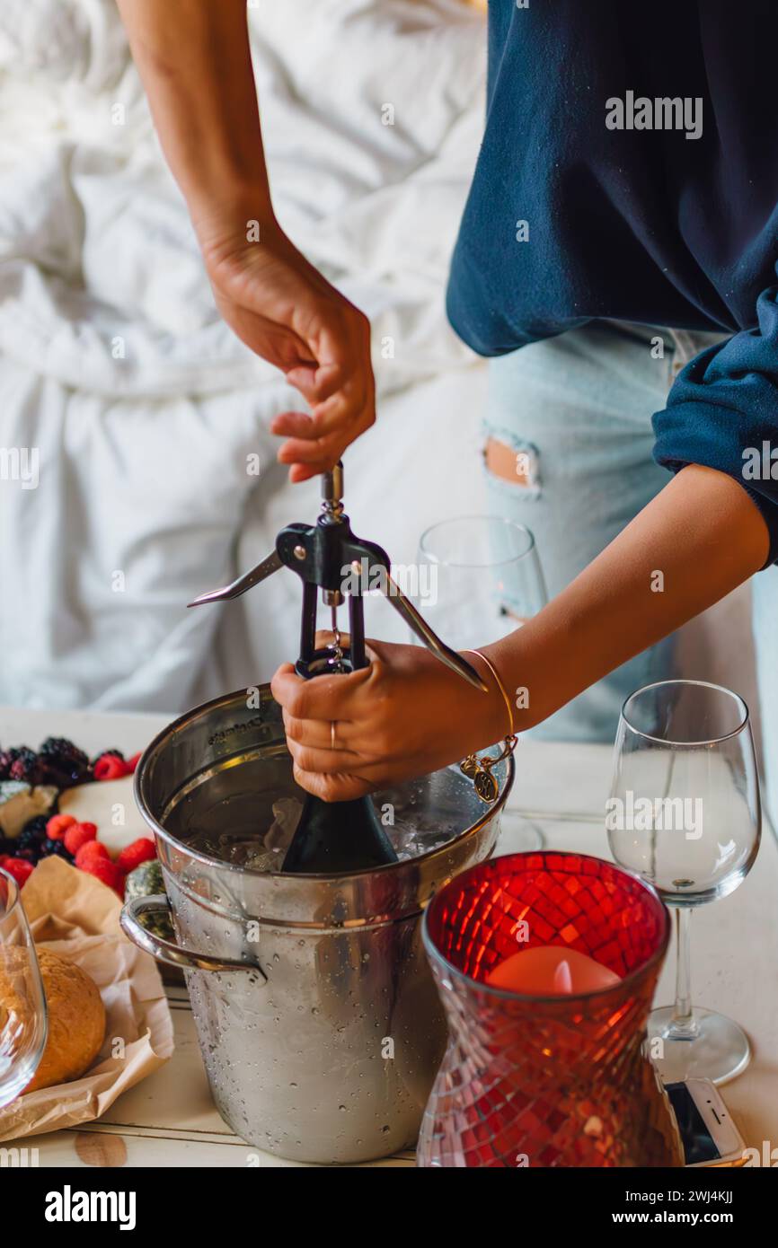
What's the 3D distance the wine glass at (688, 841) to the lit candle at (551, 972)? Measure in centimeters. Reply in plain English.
From the wine glass at (688, 841) to the lit candle at (551, 972) it is 18.5 cm.
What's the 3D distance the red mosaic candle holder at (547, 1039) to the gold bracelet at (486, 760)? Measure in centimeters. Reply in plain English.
From the red mosaic candle holder at (547, 1039) to the gold bracelet at (486, 760) it is 21.4 cm.
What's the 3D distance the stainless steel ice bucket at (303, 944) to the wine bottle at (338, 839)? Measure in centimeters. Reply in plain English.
From the stainless steel ice bucket at (303, 944) to the wine bottle at (338, 839) it is 9.9 cm.
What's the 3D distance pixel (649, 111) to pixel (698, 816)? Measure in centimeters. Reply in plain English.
From pixel (649, 111) to pixel (698, 816) it is 44.4 cm.
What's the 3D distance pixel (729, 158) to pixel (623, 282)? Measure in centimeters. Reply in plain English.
From pixel (729, 158) to pixel (623, 282) it is 15.0 cm.
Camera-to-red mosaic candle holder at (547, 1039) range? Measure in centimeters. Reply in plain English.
Along the camera's viewing axis, the red mosaic candle holder at (547, 1039) is 88.6 cm out.
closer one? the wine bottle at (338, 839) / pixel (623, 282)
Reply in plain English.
Of the two, the wine bottle at (338, 839) and pixel (623, 282), the one nearest the camera is the wine bottle at (338, 839).
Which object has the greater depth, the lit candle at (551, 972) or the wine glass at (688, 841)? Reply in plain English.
Of the lit candle at (551, 972) and the wine glass at (688, 841), the one farther from the camera is the wine glass.
